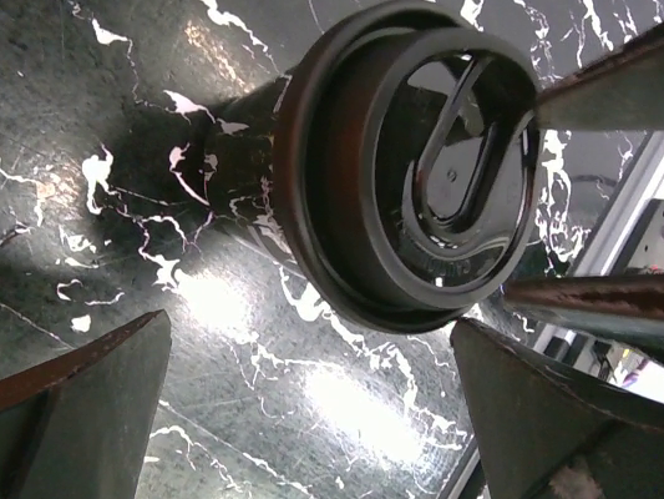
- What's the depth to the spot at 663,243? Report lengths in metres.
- 0.448 m
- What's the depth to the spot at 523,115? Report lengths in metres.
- 0.134 m
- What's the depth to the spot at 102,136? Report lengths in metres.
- 0.172 m
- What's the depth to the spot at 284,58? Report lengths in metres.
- 0.210 m
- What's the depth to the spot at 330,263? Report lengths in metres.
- 0.120 m
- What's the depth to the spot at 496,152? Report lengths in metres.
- 0.134 m
